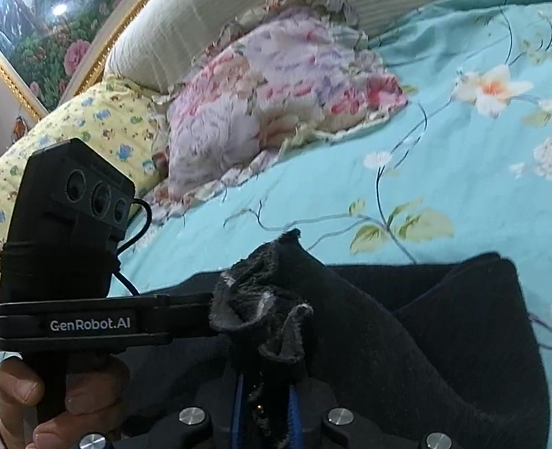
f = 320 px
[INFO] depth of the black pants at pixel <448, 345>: 12 cm.
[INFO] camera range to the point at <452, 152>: 26 cm.
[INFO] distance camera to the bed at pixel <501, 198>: 19 cm.
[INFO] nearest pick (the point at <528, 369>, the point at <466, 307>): The point at <528, 369>.
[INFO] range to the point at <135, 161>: 59 cm.
